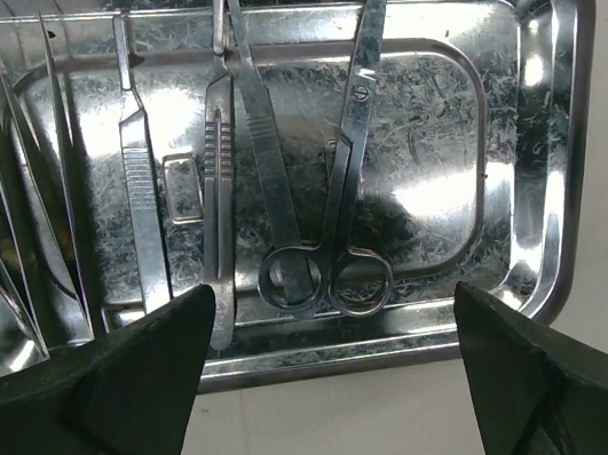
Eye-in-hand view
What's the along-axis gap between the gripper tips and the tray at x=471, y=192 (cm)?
Approximately 4.7 centimeters
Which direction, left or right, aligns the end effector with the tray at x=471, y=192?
Right
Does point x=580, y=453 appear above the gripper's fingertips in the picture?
No
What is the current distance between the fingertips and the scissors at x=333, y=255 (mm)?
Approximately 33 millimeters
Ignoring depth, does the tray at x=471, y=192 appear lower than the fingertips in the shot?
No
